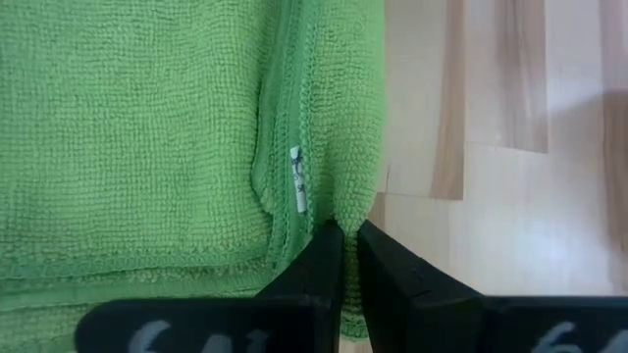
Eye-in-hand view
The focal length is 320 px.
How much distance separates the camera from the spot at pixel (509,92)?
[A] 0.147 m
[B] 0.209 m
A
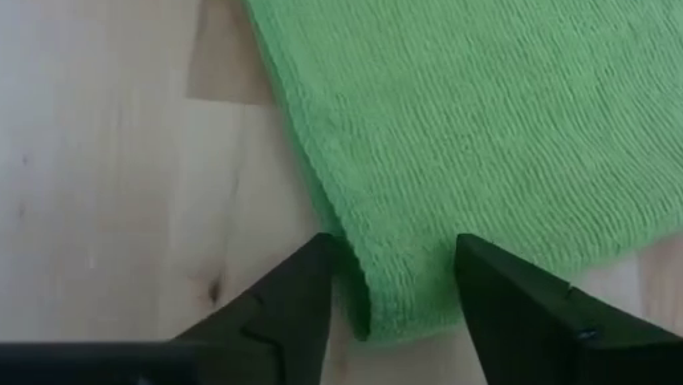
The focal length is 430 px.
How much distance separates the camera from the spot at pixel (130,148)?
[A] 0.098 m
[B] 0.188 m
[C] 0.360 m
A
